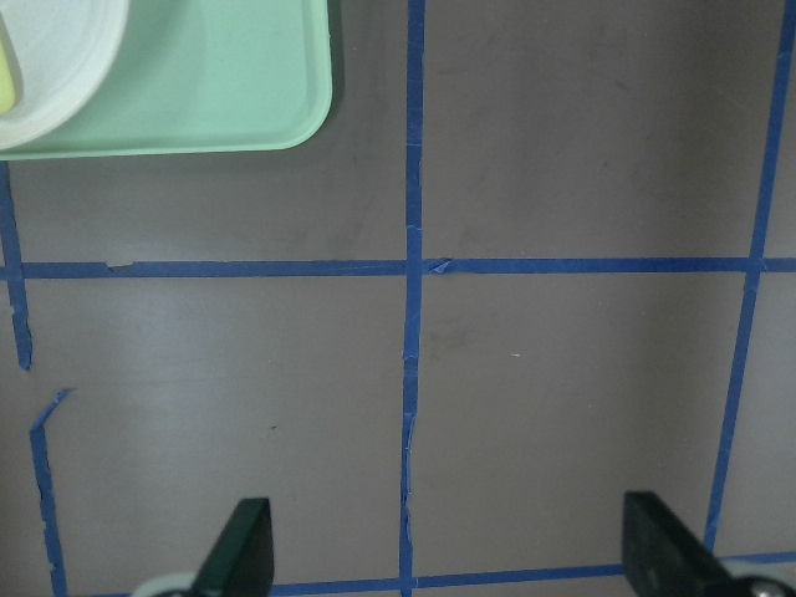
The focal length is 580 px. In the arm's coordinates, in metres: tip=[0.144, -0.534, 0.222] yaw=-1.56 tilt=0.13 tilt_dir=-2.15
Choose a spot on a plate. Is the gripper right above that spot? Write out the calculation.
Plate: pixel (65, 44)
Going straight down, the gripper lands at: (385, 329)
Offset right in the picture ≈ -0.174 m
Offset up in the picture ≈ 0.175 m
Picture right, in the arm's axes = (cos(yaw), sin(yaw)) = (cos(-1.56), sin(-1.56)) = (0.011, -1.000)
Picture up, in the arm's axes = (-sin(yaw), cos(yaw)) = (1.000, 0.011)
Move = offset right × picture right + offset up × picture up = -0.174 × (0.011, -1.000) + 0.175 × (1.000, 0.011) = (0.173, 0.176) m
Target = tip + move = (0.144, -0.534) + (0.173, 0.176) = (0.317, -0.358) m
Length of the move = √(0.173² + 0.176²) = 0.247 m
Lined up (within 0.02 m)? 0.247 ≥ 0.02, so no
